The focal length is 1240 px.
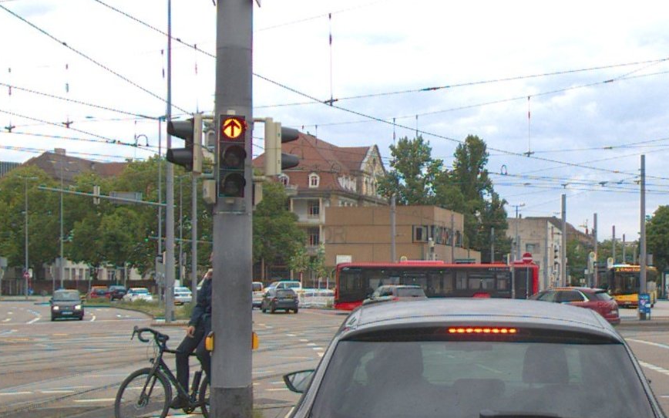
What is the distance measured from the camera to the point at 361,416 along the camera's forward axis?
4.38 metres

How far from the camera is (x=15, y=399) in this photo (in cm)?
1884

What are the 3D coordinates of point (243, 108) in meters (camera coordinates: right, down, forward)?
(-0.93, -0.98, 13.15)

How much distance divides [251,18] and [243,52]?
0.36 meters

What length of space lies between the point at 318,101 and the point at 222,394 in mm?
15428

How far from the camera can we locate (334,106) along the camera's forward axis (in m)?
28.5

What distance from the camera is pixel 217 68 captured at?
13.2m

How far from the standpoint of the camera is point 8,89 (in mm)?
34070

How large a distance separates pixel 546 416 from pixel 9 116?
31.4 meters

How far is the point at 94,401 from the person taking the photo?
18284 millimetres

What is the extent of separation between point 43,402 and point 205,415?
5418 mm

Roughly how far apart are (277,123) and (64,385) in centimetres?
974

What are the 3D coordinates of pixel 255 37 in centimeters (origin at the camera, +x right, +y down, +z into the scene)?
(-81, -171, 1335)

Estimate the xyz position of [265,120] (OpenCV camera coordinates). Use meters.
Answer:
(-0.71, -0.88, 13.28)

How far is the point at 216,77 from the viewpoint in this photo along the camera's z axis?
43.6ft

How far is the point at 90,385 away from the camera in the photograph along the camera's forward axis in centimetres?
2145

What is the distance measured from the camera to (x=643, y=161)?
60.5 m
